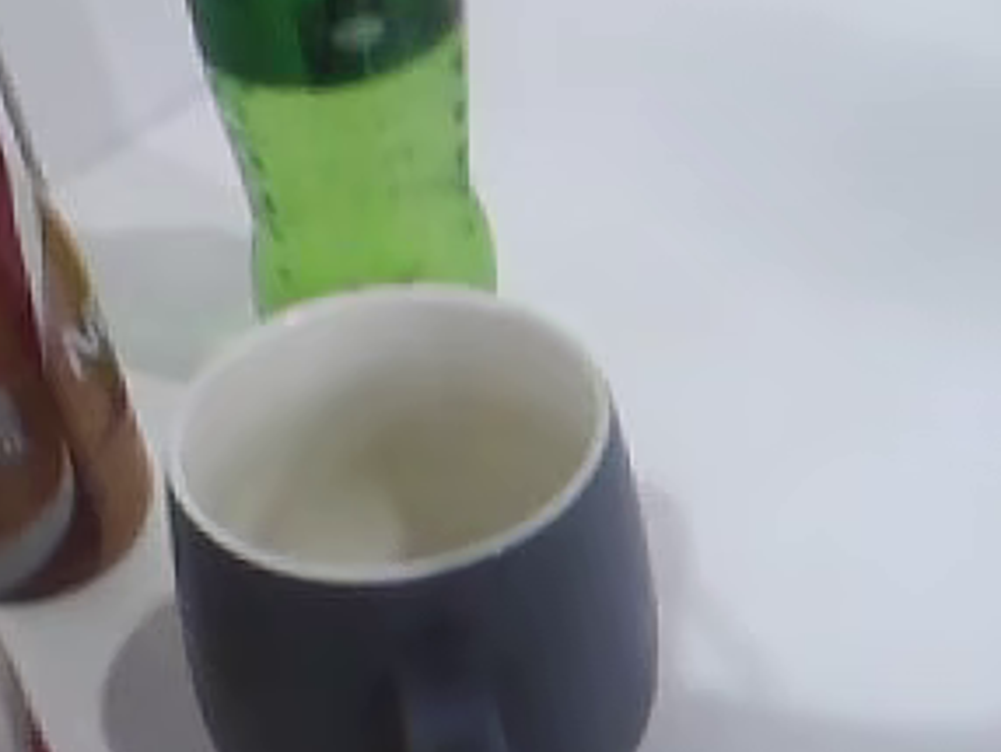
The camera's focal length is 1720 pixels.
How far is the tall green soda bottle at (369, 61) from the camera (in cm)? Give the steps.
Physical size ≈ 5.9 cm
Edges: (210, 80), (464, 51)
Size in the image = √((464 − 210)² + (80 − 51)²) = 256 px
Distance = focal length × physical size / size in the image = 1720 × 5.9 / 256 = 39.6 cm
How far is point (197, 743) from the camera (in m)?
0.370
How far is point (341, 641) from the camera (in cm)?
28.6
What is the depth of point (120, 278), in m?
0.498
